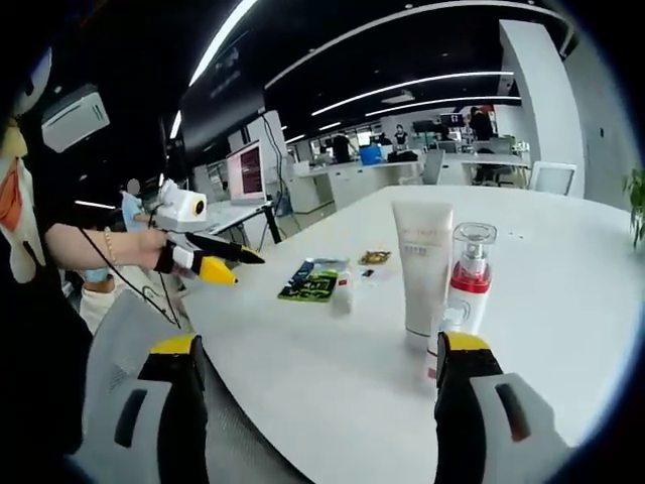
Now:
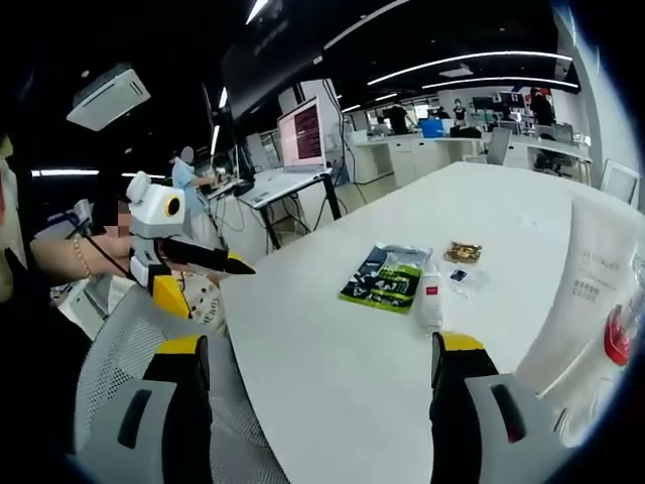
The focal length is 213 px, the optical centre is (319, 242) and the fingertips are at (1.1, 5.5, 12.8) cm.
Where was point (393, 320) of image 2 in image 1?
[316, 308]
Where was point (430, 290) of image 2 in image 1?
[340, 283]
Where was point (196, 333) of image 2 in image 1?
[186, 334]
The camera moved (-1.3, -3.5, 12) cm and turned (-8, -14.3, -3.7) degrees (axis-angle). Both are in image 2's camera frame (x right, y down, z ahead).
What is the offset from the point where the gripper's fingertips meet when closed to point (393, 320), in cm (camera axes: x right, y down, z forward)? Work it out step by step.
Same point in image 1: (316, 308)
Lens distortion: too large to triangulate
Depth by eye ≈ 25.4 cm
Right of the camera ≈ 9.7 cm
Down from the camera ≈ 10.1 cm
Offset = (right, down, depth) - fingertips = (9.7, 10.1, 25.4) - (1.1, 5.5, 12.8) = (8.6, 4.6, 12.6) cm
Between the fingers? no
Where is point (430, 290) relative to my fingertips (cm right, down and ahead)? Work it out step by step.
Same point in image 1: (340, 283)
Lens distortion: too large to triangulate
Depth by eye ≈ 23.9 cm
Right of the camera ≈ 14.0 cm
Down from the camera ≈ 6.0 cm
Offset = (right, down, depth) - fingertips = (14.0, 6.0, 23.9) - (1.1, 5.5, 12.8) = (12.9, 0.5, 11.1) cm
Between the fingers? no
